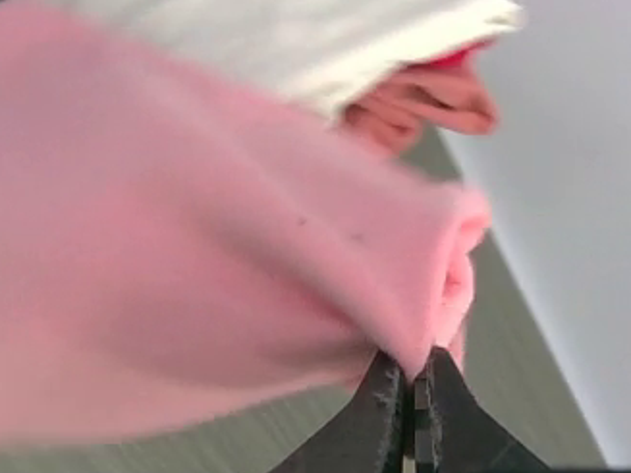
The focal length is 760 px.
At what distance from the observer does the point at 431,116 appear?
0.443 meters

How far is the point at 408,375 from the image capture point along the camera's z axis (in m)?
0.121

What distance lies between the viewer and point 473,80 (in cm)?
44.7

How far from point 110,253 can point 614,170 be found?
0.474 m

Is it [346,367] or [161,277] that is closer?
[346,367]

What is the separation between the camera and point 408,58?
0.375m

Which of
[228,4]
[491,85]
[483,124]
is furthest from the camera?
[491,85]

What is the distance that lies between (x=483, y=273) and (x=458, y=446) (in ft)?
1.974

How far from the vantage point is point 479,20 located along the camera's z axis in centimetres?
38.9

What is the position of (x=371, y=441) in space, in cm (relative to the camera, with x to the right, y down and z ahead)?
(0.7, 2.5, 9.1)

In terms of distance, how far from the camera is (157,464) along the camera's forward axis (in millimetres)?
470

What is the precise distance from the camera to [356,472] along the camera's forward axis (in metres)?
0.081

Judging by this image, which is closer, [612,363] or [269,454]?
[269,454]

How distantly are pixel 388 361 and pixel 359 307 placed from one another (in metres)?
0.023

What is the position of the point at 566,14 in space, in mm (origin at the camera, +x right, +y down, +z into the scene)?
(177, -158, 521)

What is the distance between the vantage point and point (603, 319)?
67.4cm

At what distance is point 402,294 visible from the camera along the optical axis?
0.148 metres

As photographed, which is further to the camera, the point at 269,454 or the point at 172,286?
the point at 269,454

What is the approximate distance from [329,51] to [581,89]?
27.3 centimetres

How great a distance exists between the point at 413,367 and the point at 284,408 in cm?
41.8

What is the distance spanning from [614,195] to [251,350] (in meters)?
0.486

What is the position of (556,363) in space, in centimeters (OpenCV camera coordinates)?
(24.3, 12.8, 73.5)

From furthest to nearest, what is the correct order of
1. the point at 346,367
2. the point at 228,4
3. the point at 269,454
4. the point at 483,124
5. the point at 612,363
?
the point at 612,363 → the point at 269,454 → the point at 483,124 → the point at 228,4 → the point at 346,367
